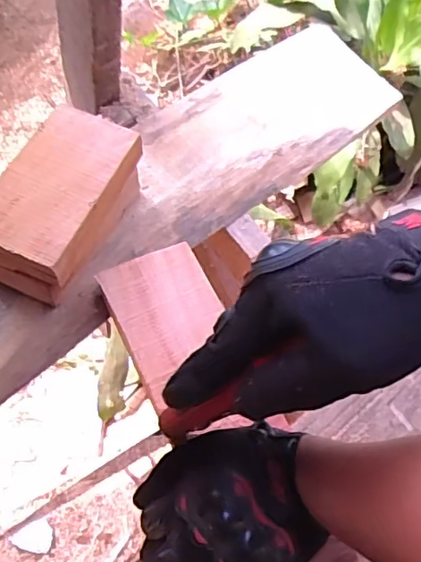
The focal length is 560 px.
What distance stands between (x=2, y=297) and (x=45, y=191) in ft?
0.380

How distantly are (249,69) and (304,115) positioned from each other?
3.69 inches

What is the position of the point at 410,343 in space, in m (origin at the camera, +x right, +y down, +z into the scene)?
(0.094, 0.029, 0.267)

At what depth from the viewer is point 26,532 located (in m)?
1.137

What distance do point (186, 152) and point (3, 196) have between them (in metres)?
0.216

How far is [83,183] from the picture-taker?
485 mm

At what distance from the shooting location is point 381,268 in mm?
264

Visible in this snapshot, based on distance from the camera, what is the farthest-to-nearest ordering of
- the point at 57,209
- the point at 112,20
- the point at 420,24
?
the point at 420,24, the point at 112,20, the point at 57,209

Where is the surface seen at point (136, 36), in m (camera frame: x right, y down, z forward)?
(-0.308, -1.015, 2.308)

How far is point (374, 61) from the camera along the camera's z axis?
1.138 m

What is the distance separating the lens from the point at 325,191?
1027 millimetres

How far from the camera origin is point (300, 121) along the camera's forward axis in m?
0.664

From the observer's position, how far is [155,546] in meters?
0.410

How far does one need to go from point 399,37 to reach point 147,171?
723 mm

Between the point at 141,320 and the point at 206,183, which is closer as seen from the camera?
the point at 141,320

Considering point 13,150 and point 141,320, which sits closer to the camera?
point 141,320

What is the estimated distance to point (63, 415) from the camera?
4.572 ft

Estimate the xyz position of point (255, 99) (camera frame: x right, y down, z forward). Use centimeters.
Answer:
(5.3, -21.7, 67.0)

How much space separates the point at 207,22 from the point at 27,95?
2.647ft

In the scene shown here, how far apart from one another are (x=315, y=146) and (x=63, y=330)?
1.157 ft

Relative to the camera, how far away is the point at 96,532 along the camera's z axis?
3.679ft

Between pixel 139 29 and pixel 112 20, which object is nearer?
pixel 112 20

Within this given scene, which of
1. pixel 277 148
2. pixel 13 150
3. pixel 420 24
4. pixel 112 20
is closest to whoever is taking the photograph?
pixel 112 20
